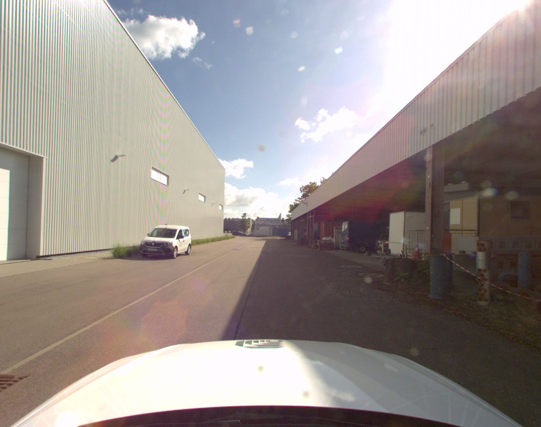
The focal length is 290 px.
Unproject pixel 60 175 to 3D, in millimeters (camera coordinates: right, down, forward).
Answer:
(-9880, -1767, 13166)

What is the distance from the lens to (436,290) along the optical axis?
6.65 metres

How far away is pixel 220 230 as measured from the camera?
188ft

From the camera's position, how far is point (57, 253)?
13.0 m

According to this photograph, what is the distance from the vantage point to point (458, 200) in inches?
410

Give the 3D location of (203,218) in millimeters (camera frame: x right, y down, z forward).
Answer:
(-10093, 770, 42734)

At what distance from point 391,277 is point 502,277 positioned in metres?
2.48

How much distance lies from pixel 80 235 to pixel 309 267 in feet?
38.8

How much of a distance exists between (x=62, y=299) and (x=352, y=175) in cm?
1405

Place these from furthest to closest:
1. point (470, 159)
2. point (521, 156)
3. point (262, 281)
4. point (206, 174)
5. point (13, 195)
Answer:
1. point (206, 174)
2. point (470, 159)
3. point (521, 156)
4. point (13, 195)
5. point (262, 281)

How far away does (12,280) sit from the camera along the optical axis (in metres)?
7.58

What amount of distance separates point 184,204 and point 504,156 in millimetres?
27959

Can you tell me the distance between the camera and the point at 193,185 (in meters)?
36.9

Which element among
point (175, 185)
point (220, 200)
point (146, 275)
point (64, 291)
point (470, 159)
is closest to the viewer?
point (64, 291)

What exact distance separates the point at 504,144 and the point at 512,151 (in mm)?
851

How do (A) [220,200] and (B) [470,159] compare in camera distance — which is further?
(A) [220,200]

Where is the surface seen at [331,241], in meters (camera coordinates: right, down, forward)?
(4.98, 2.38, 24.34)

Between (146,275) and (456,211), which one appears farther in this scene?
(456,211)

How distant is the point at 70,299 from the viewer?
6163mm

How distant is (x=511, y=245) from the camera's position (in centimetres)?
699

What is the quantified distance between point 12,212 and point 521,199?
18.3 m

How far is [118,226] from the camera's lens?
1835 cm

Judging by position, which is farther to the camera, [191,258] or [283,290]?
[191,258]
